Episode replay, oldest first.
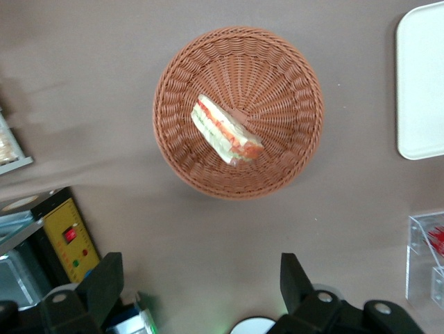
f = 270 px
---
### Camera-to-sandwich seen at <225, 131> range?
Around 42 cm.

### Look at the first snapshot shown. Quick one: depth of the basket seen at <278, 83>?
Around 48 cm.

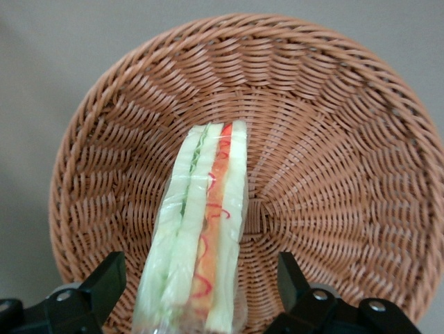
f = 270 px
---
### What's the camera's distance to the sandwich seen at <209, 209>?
Around 16 cm.

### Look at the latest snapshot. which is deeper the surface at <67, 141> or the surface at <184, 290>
The surface at <67, 141>.

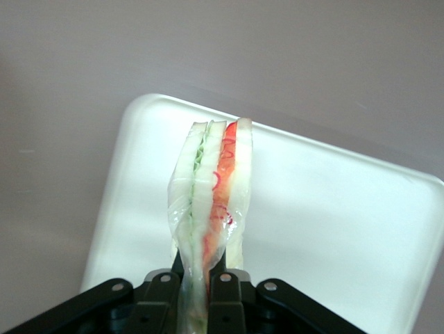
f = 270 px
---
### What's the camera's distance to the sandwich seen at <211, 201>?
Around 14 cm.

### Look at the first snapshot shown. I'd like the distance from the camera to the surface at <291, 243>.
Around 59 cm.

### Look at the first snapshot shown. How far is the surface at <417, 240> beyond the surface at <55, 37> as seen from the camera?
Around 10 cm.

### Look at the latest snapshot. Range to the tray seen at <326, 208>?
Around 31 cm.

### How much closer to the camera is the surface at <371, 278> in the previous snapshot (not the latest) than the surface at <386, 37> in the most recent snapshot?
7 cm.

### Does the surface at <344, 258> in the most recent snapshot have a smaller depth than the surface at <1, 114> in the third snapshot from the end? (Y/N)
Y.

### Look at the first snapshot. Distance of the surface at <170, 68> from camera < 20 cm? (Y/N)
N.

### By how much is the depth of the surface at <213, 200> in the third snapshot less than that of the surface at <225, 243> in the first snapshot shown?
46 cm.

